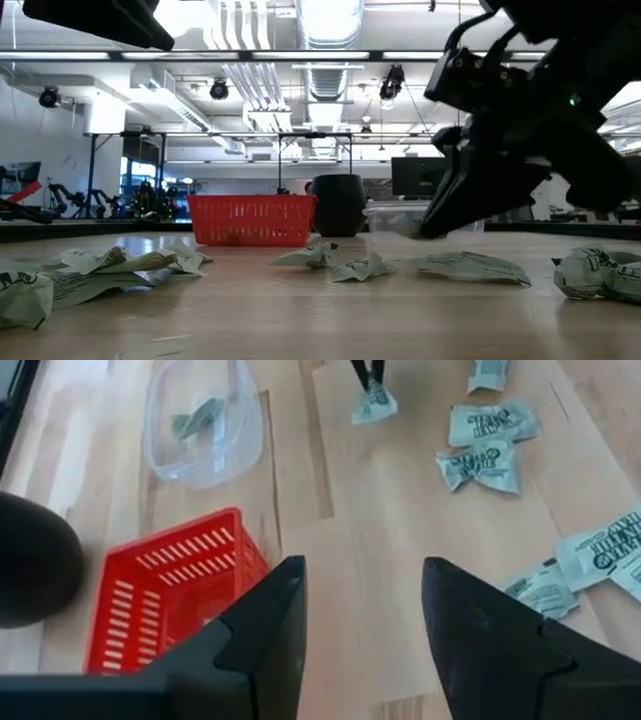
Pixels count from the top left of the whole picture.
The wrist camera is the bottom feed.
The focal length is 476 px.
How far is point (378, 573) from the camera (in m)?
0.30
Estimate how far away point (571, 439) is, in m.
0.29
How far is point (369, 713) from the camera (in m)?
0.26
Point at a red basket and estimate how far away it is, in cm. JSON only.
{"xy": [166, 591], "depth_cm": 35.5}
